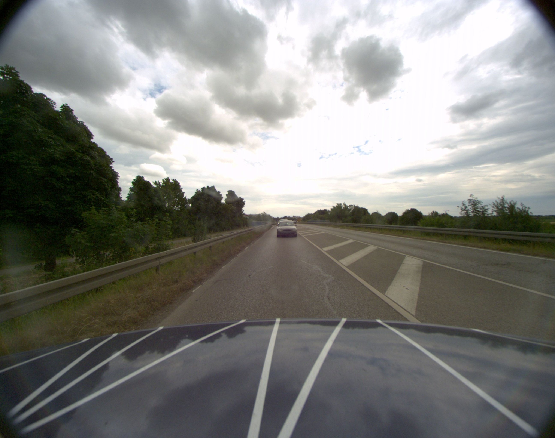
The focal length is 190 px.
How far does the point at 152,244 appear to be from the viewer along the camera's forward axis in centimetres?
779

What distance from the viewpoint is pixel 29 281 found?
9927 millimetres

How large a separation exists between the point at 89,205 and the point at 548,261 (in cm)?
1654

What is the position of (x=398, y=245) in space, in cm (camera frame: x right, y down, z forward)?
(669, 134, 1088)

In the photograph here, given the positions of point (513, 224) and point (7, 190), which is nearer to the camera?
point (7, 190)

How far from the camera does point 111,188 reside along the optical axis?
904 centimetres

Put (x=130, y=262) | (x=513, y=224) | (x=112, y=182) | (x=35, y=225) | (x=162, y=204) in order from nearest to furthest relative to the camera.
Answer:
1. (x=130, y=262)
2. (x=35, y=225)
3. (x=112, y=182)
4. (x=513, y=224)
5. (x=162, y=204)

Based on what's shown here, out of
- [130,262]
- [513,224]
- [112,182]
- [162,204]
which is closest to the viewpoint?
[130,262]

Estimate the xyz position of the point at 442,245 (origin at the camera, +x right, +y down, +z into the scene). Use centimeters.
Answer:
(863, 130, 1029)

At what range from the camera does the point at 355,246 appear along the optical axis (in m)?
10.9

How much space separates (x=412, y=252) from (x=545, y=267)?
349cm

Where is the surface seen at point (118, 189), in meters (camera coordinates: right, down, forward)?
(-7.79, -1.53, 9.48)

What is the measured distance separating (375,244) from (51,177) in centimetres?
1486

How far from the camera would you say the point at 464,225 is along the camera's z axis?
12.4 metres

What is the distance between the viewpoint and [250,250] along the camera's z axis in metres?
10.4

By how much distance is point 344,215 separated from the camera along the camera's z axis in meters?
40.4

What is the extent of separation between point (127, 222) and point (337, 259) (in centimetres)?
795

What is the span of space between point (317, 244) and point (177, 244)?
1383 centimetres

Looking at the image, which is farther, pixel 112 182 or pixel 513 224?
pixel 513 224

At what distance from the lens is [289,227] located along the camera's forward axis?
17302 millimetres

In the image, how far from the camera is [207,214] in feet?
96.3

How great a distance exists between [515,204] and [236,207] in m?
34.5
